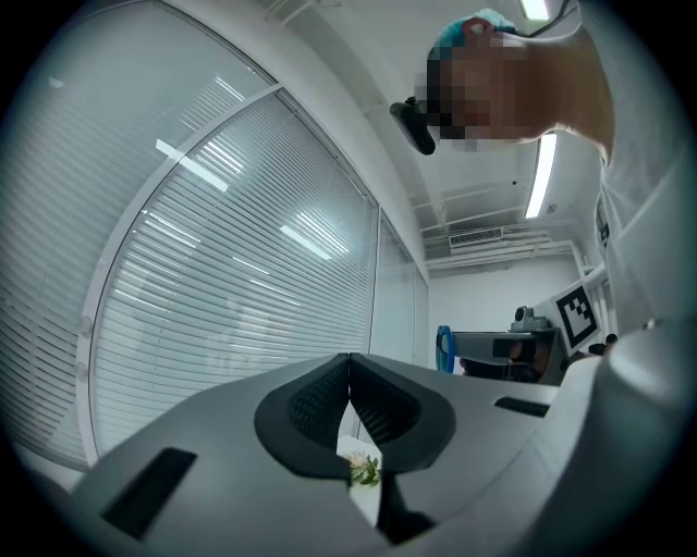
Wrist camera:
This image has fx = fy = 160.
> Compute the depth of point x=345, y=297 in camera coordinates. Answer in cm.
81.7 centimeters.
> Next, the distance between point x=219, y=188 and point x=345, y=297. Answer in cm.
67.8 centimeters.
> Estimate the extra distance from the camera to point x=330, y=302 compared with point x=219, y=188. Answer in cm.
35.2 centimeters.
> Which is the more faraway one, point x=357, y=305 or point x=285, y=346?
Point x=357, y=305.
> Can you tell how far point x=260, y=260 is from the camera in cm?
48.3 centimeters.
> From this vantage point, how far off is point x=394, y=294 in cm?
134.6 centimeters.
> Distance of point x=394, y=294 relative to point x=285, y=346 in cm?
102.4 centimeters.
